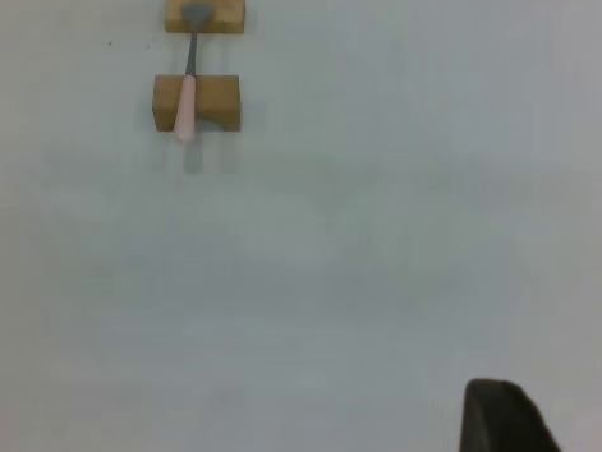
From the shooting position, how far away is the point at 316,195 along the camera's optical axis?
0.546 metres

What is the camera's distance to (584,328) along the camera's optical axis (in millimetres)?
512

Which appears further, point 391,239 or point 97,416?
point 391,239

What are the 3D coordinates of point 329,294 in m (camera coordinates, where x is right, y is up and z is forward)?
(0.018, -0.045, 0.510)

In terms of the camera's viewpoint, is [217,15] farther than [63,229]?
Yes

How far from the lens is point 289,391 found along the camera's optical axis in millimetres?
477

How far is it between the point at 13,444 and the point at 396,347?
238 mm

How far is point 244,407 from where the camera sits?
470 millimetres

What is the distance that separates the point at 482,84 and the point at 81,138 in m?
0.304

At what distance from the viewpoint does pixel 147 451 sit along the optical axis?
454 millimetres

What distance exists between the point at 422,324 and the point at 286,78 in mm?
217

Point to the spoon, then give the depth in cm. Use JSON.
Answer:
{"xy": [189, 100], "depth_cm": 53.8}

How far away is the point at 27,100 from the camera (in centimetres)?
56.9

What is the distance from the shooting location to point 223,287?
19.97 inches

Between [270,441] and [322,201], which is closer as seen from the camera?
[270,441]

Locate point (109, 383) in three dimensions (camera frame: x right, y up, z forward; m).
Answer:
(-0.117, -0.097, 0.471)

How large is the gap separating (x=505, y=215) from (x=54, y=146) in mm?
322

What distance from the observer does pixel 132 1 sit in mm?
622
